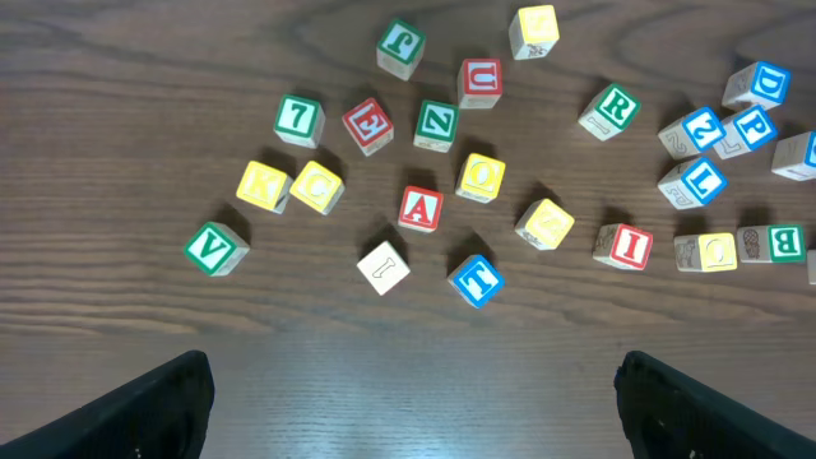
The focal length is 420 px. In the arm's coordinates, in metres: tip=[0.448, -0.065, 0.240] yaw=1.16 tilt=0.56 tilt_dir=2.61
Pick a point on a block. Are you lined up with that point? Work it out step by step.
Block: at (217, 249)
Spot straight below the gripper: (387, 301)
Error right in the image: about -0.126 m
Error up in the image: about 0.039 m
Image right, in the arm's axes = (cos(yaw), sin(yaw)) = (cos(1.16), sin(1.16)) = (0.399, 0.917)
Image up, in the arm's axes = (-sin(yaw), cos(yaw)) = (-0.917, 0.399)
Move = error right * image right + error up * image up = -0.126 * (0.399, 0.917) + 0.039 * (-0.917, 0.399) = (-0.086, -0.100) m
Target = tip + move = (0.448, -0.065) + (-0.086, -0.100) = (0.362, -0.165) m
Distance to move = sqrt((-0.086)^2 + (-0.100)^2) = 0.132 m
Lined up (within 0.02 m)? 0.132 >= 0.02, so no
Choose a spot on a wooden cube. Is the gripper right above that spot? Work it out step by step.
Wooden cube: at (533, 26)
Spot straight below the gripper: (387, 301)
Error right in the image: about 0.115 m
Error up in the image: about 0.222 m
Image right, in the arm's axes = (cos(yaw), sin(yaw)) = (cos(1.16), sin(1.16)) = (0.399, 0.917)
Image up, in the arm's axes = (-sin(yaw), cos(yaw)) = (-0.917, 0.399)
Move = error right * image right + error up * image up = 0.115 * (0.399, 0.917) + 0.222 * (-0.917, 0.399) = (-0.158, 0.194) m
Target = tip + move = (0.448, -0.065) + (-0.158, 0.194) = (0.290, 0.129) m
Distance to move = sqrt((-0.158)^2 + 0.194^2) = 0.250 m
Lined up (within 0.02 m)? 0.250 >= 0.02, so no
